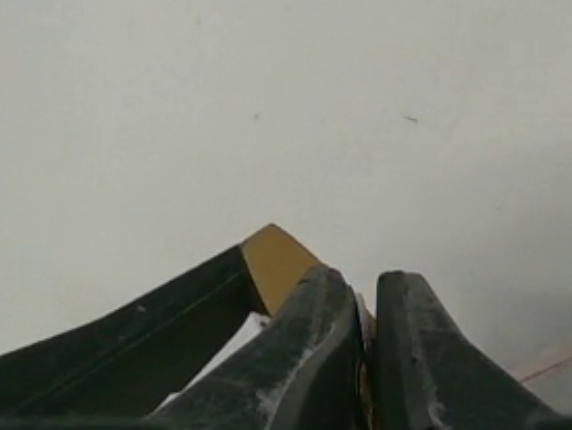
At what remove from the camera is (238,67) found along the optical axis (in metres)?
0.372

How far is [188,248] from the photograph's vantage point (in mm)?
395

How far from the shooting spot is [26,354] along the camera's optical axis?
0.179m

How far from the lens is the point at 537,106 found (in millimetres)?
249

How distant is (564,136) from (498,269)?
0.048 m

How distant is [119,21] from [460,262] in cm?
26.9

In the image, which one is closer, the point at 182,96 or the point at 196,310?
the point at 196,310

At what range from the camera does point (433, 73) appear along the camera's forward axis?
0.928 feet

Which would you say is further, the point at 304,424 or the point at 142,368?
the point at 142,368

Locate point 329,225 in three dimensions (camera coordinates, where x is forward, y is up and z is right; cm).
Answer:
(32.0, -0.4, 1.8)

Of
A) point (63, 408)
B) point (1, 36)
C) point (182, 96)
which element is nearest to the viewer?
point (63, 408)

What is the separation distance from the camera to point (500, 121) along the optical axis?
0.854 feet

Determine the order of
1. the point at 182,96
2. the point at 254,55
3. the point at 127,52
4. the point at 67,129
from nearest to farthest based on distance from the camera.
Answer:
the point at 254,55 < the point at 182,96 < the point at 127,52 < the point at 67,129

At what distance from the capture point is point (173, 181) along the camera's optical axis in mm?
408

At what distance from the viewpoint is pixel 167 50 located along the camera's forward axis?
1.372ft

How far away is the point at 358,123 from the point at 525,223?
0.278 feet

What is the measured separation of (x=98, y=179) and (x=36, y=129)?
9.1 cm

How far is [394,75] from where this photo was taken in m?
0.297

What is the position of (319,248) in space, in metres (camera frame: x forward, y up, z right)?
(0.324, -0.013, 0.014)

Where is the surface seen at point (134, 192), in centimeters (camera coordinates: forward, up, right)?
(43.6, 1.2, -7.8)

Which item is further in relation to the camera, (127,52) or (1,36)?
(1,36)

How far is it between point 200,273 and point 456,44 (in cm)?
13.8

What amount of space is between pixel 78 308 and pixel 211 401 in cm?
40.6
